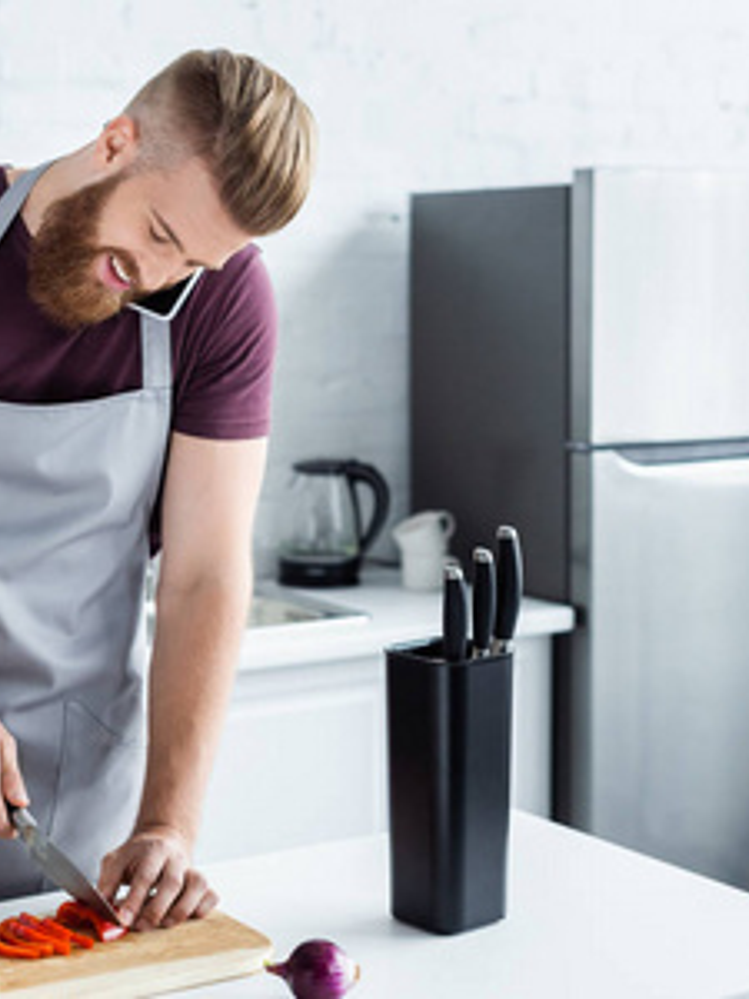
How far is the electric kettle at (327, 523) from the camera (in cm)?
358.6
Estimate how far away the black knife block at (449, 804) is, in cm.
161.5
